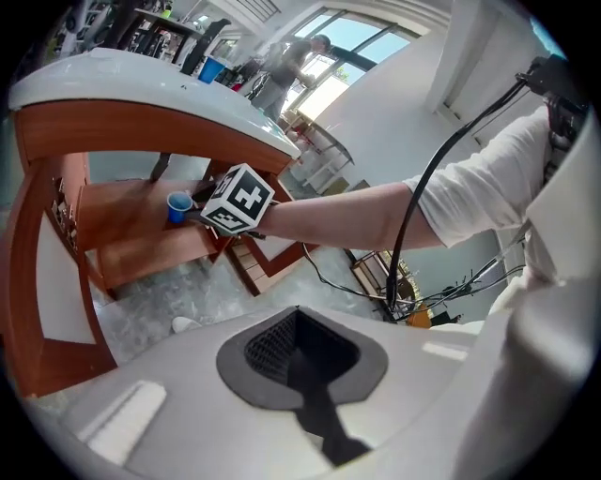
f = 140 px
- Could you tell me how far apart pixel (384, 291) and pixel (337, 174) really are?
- Around 2.10 metres.
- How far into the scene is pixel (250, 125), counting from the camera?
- Depth: 0.23 metres.
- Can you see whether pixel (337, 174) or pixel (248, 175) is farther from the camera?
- Pixel (337, 174), by depth.
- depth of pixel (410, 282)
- It's roughly 1.92 metres from the lens.
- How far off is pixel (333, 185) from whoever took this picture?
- 2.26 metres, roughly.
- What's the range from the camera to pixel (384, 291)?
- Pixel (384, 291) sits about 2.08 metres away.
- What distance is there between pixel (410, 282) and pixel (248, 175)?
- Approximately 2.74 metres.
